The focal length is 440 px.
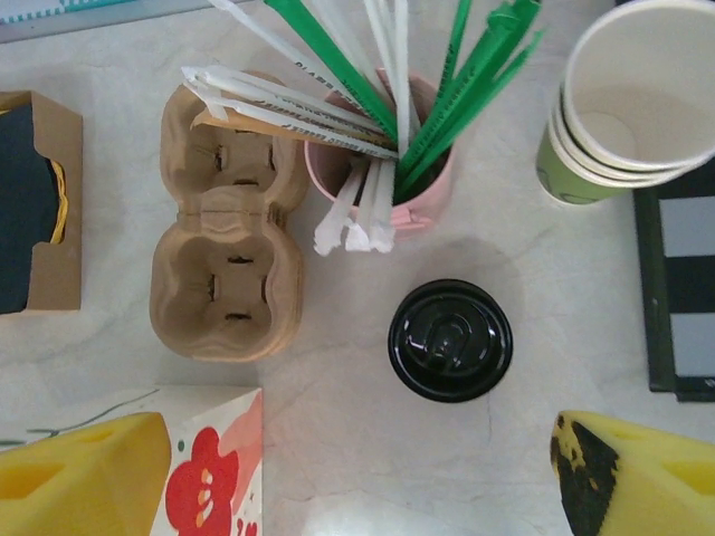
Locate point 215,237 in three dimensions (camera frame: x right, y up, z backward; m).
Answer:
(-0.102, 0.024, -0.325)

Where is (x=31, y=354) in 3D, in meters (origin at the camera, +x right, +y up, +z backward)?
(-0.326, -0.087, -0.443)

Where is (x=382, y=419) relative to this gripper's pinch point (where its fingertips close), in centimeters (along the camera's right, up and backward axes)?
(2.4, -9.1, -27.5)

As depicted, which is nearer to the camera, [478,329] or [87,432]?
[87,432]

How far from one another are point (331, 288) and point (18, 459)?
12.54 inches

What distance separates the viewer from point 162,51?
0.445 meters

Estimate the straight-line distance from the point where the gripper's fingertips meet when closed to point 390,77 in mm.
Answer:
230

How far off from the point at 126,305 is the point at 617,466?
44.2 centimetres

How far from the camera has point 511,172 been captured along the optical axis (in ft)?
1.200

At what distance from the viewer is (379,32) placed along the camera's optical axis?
24.4cm

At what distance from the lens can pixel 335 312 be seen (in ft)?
1.262

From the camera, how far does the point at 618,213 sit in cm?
34.6

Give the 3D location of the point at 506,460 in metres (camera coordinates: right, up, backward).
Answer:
(0.122, -0.152, -0.346)

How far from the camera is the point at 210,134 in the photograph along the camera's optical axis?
356 mm

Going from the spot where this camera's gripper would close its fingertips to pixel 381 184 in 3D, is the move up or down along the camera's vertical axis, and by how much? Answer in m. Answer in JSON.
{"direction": "up", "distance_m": 0.089}

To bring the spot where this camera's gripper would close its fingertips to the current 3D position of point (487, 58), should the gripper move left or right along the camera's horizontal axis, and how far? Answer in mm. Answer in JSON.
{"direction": "right", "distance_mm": 62}

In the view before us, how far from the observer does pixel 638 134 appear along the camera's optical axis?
0.306 meters

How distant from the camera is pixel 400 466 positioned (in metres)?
0.362

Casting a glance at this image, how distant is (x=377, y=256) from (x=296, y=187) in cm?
9.5

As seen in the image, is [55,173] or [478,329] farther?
[55,173]

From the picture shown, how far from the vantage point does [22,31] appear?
50.2 centimetres

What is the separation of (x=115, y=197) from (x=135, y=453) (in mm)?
424

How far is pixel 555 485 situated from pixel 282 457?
0.224 meters

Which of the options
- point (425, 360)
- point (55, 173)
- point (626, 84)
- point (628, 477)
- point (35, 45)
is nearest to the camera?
point (628, 477)

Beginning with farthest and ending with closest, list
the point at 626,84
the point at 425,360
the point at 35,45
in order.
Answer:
the point at 35,45
the point at 425,360
the point at 626,84

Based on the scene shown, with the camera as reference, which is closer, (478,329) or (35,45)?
(478,329)

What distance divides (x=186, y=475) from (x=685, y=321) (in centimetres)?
34.2
